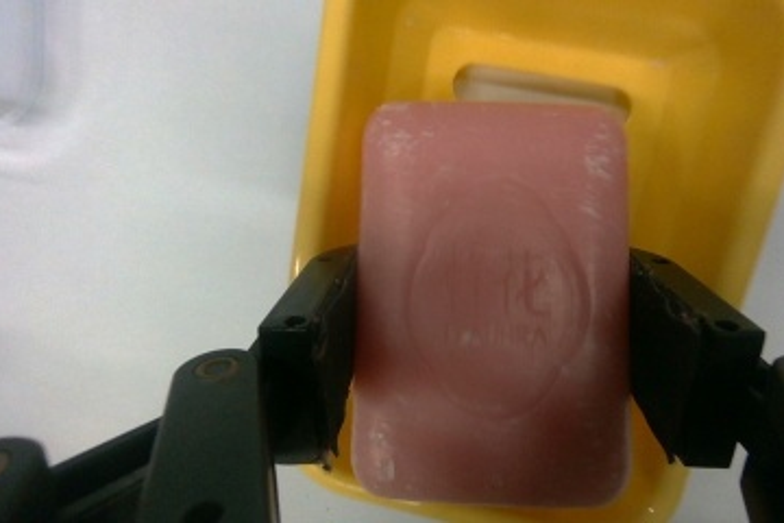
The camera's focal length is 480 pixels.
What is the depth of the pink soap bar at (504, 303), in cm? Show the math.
Actual span ≈ 4.6 cm
Edge pixels: (358, 303), (626, 303)
Span in the image = 626 − 358 = 268 px
Depth = focal length × actual span ÷ span in the image = 480 × 4.6 ÷ 268 = 8.2 cm
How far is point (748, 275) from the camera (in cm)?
9.3
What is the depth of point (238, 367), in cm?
6.7
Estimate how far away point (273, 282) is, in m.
0.142
